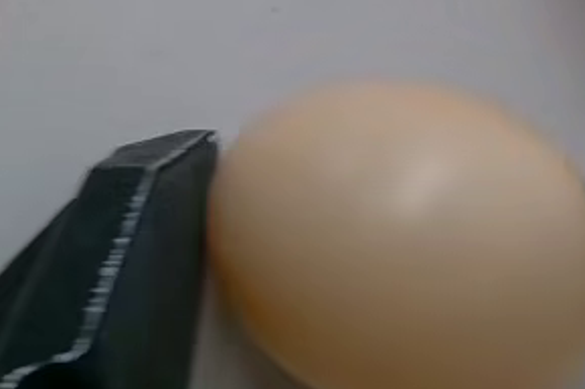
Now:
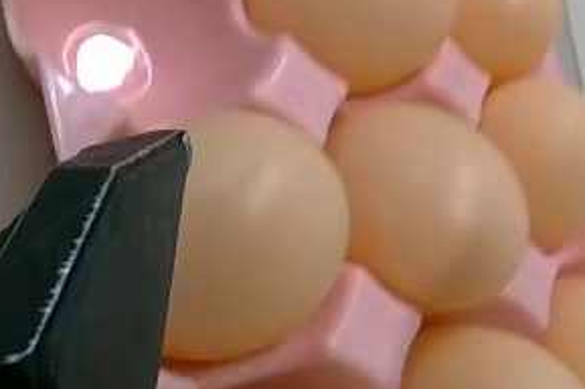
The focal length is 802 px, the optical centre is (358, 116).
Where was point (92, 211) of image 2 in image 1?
on the gripper
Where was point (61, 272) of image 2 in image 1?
on the gripper
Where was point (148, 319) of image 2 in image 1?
on the gripper
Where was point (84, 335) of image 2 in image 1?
on the gripper
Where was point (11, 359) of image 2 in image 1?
on the gripper
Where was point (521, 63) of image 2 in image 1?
out of view
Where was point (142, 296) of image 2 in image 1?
on the gripper
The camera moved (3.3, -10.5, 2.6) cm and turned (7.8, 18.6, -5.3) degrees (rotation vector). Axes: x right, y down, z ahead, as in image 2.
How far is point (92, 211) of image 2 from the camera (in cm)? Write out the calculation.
Same point in image 1: it moves with the camera, so can't triangulate
Depth by eye ~ 7.0 cm
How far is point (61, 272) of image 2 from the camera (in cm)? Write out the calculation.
Same point in image 1: it moves with the camera, so can't triangulate
Depth by eye ~ 6.4 cm
